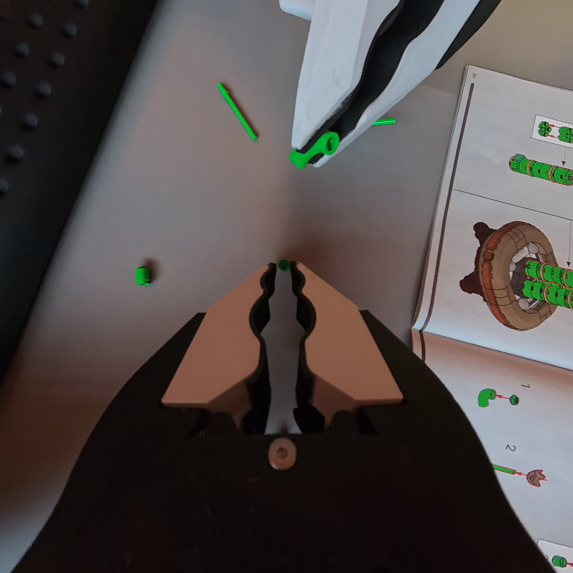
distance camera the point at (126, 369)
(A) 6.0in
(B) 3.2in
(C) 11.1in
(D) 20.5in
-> A
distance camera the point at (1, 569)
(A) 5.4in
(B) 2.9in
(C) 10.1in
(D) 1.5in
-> A
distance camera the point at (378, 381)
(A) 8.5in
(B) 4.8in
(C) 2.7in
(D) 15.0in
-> C
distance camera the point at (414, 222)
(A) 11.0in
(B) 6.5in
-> B
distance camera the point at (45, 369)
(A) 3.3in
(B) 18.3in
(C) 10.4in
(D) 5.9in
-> D
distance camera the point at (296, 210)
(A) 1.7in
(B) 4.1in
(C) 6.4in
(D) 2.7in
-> C
